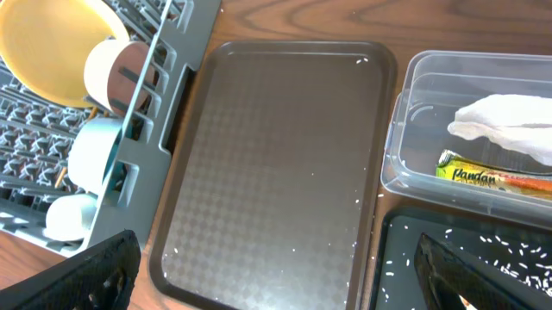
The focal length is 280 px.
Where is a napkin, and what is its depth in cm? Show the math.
Position in the image: (509, 116)
Edges: (499, 146), (516, 95)
Size in pixels = √((516 - 499)² + (146 - 95)²) = 54 px
Real size ≈ 5.6 cm
Depth = focal length · real size / size in pixels = 280 · 5.6 / 54 = 29.0 cm
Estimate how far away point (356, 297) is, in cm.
32.5
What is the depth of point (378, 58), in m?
0.394
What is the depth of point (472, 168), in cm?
31.4
